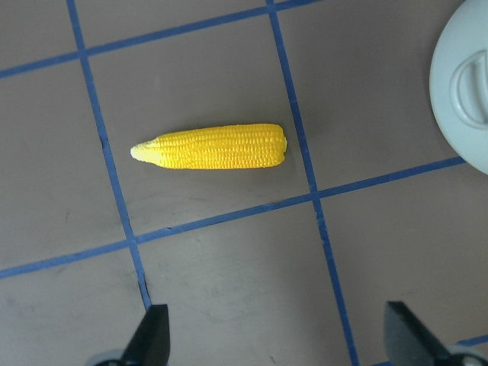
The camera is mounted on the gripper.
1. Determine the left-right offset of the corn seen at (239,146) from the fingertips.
My estimate is 2.0 cm left.
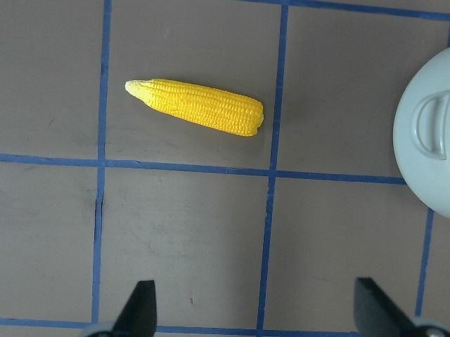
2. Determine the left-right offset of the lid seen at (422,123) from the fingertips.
My estimate is 20.8 cm right.
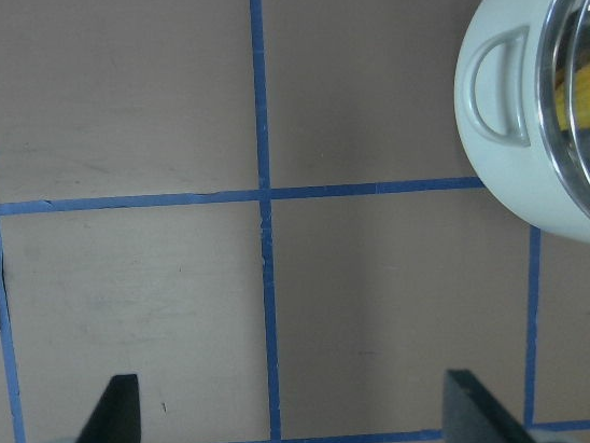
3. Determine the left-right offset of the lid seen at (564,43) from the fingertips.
My estimate is 17.3 cm right.
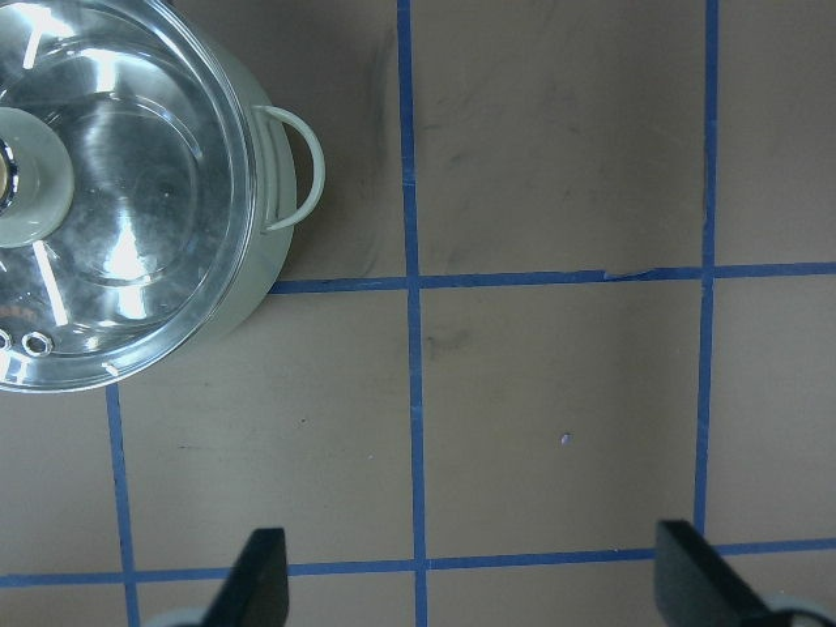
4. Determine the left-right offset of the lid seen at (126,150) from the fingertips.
My estimate is 20.2 cm left.
